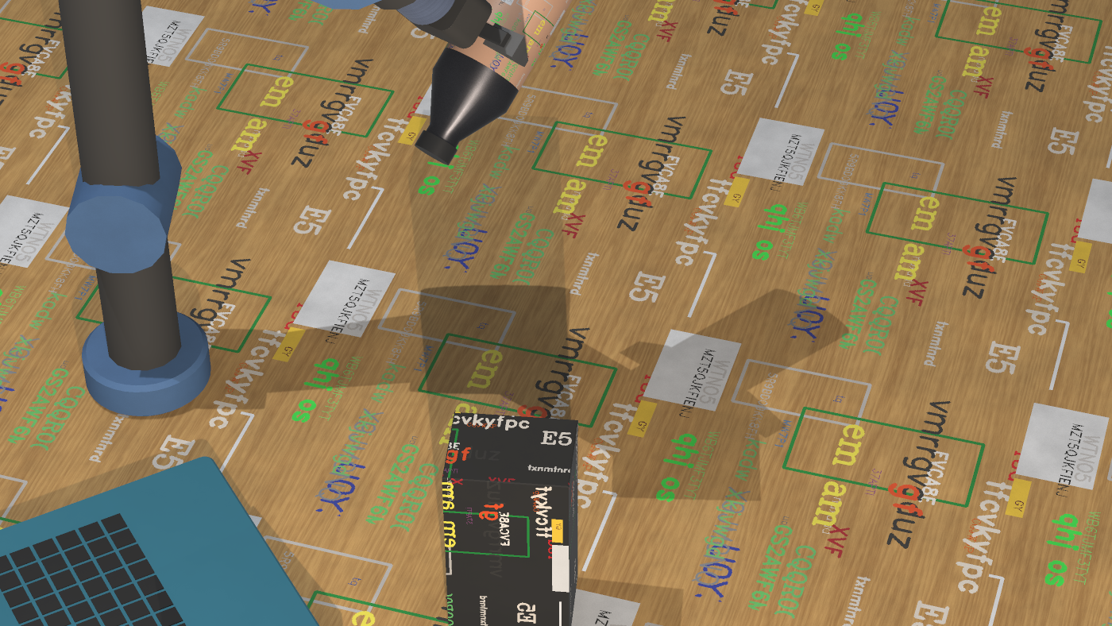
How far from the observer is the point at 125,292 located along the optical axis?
86.29 inches

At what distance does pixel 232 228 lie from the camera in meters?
2.441

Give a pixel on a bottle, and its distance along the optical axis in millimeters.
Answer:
(484,75), 2025 millimeters

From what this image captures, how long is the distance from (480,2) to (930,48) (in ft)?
2.577

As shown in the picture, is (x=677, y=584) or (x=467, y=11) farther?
(x=677, y=584)

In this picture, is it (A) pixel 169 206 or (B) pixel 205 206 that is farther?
(B) pixel 205 206

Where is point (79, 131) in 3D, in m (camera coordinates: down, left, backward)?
(-0.140, 0.368, -2.099)

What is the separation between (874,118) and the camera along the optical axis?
256.0 cm

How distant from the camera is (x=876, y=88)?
2596mm

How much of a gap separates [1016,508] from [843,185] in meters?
0.428

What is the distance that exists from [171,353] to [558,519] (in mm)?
440

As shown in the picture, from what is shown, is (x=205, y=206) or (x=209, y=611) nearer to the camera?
(x=209, y=611)

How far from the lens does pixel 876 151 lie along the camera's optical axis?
2.522m

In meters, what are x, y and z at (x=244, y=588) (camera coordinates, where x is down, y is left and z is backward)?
(0.212, 0.241, -2.094)

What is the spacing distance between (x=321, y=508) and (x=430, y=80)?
579mm

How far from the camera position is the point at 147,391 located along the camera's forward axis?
223.4 centimetres

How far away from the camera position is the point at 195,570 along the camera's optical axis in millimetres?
2108

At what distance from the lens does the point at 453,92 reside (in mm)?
2029
